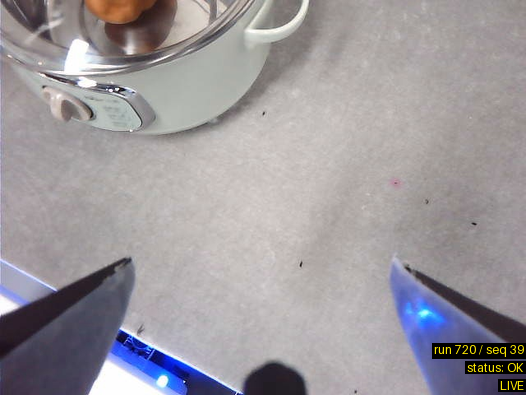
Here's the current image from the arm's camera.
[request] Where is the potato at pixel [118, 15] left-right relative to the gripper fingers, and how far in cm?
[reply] 13.5 cm left.
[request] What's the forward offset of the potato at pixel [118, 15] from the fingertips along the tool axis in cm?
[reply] 25.5 cm.
